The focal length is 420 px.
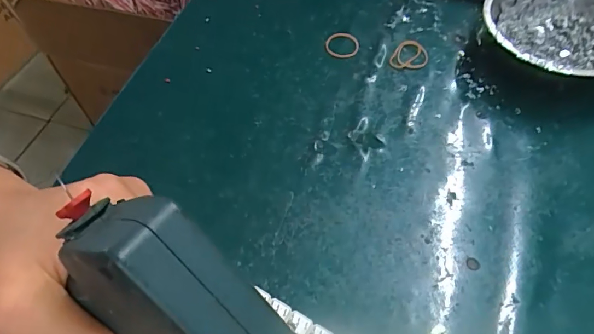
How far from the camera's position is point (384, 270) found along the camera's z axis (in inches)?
10.53

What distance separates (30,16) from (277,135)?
0.758 meters

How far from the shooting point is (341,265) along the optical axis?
27.0 centimetres

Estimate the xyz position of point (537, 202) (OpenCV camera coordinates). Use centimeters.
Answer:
(16.8, 2.5, 28.9)

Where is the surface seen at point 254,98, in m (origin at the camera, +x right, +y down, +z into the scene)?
(-0.036, -0.058, 0.352)

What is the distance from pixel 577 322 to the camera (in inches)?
9.73

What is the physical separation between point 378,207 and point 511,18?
8.94 inches

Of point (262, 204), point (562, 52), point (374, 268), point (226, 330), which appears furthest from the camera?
point (562, 52)

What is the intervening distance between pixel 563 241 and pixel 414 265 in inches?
3.93

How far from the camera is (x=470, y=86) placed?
350 millimetres

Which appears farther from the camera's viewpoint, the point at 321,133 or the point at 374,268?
the point at 321,133

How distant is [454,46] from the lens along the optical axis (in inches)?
14.78

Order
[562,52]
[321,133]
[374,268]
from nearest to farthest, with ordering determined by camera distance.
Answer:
[374,268], [321,133], [562,52]

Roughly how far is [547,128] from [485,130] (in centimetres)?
4.9

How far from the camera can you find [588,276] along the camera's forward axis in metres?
0.260

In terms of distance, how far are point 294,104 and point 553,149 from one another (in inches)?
8.02

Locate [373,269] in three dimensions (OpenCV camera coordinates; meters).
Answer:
(0.049, 0.066, 0.268)

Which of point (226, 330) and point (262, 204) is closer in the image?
point (226, 330)

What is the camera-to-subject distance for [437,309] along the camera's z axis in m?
0.253

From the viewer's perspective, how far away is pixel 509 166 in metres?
0.308

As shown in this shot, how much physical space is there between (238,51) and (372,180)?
17.8 cm

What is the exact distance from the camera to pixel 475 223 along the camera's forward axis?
11.16 inches
